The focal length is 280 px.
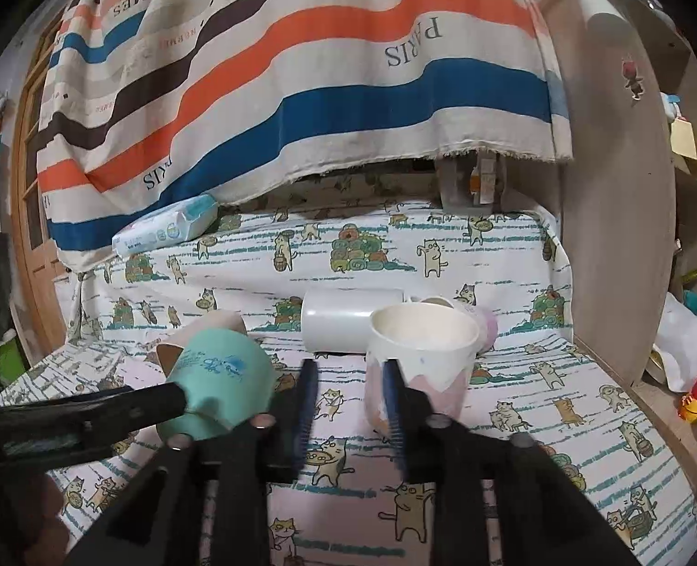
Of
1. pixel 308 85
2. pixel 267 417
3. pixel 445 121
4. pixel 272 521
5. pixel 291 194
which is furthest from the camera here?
pixel 291 194

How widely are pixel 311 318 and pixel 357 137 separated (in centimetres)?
22.4

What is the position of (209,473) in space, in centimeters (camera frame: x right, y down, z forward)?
(-4.1, 5.5, 6.1)

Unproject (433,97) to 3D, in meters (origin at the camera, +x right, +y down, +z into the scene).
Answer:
(0.096, -0.211, 0.261)

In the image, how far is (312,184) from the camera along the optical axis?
0.492 meters

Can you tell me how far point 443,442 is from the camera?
6.7 centimetres

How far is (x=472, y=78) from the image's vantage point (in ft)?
0.741

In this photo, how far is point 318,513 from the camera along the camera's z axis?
13.6 cm

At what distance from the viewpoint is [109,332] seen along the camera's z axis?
43.7 centimetres

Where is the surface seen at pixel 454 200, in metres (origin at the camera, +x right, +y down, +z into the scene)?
(0.137, -0.108, 0.340)

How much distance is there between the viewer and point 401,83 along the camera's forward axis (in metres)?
0.308

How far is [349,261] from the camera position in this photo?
368mm

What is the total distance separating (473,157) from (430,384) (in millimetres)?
276

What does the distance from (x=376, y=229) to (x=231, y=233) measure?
21.1 centimetres

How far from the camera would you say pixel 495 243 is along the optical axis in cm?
34.4

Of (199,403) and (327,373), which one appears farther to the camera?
(327,373)

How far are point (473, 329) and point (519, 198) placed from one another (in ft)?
0.975

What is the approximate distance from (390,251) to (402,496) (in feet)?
0.928

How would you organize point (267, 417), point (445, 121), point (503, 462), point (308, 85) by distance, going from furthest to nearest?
point (308, 85) → point (445, 121) → point (267, 417) → point (503, 462)

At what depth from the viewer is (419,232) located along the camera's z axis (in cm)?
35.0

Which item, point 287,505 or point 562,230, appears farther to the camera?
point 562,230

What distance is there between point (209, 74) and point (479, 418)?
22.99 inches

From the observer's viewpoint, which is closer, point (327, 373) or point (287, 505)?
point (287, 505)
